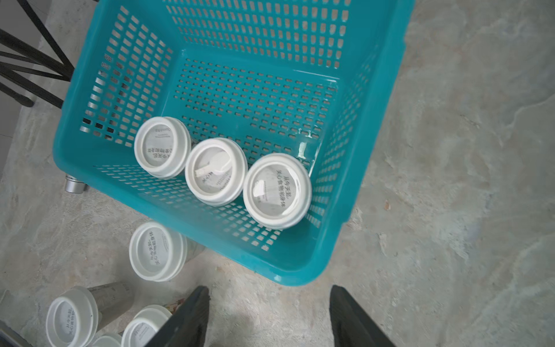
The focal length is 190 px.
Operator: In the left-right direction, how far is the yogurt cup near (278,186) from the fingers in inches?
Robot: 0.3 to the right
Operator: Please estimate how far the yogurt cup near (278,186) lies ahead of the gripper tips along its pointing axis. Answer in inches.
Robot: 4.6
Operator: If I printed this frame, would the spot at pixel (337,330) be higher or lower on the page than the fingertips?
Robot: lower
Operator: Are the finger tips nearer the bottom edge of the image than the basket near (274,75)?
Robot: yes
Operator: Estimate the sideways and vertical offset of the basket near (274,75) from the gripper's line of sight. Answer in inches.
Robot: 0.2 to the right, 3.6 up
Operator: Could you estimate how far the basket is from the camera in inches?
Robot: 11.6
